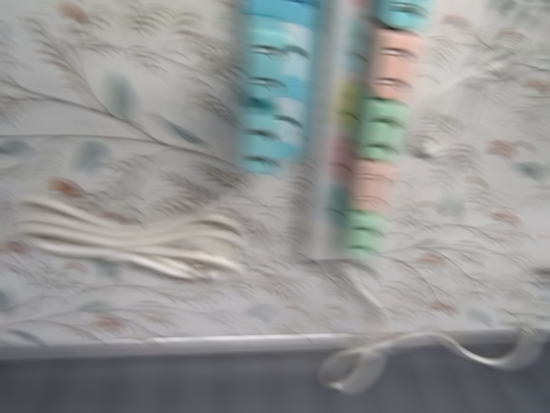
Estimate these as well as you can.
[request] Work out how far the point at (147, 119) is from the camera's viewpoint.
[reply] around 35.6cm
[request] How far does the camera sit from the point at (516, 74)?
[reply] around 36.2cm
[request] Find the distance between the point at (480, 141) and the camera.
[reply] around 39.2cm
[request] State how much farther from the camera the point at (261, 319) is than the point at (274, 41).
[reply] around 21.7cm
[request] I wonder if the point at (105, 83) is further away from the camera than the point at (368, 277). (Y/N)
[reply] N
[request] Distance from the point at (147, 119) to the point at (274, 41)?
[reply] around 14.0cm
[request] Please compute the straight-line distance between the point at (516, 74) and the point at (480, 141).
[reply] around 6.2cm
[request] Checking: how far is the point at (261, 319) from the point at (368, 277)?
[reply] around 12.3cm
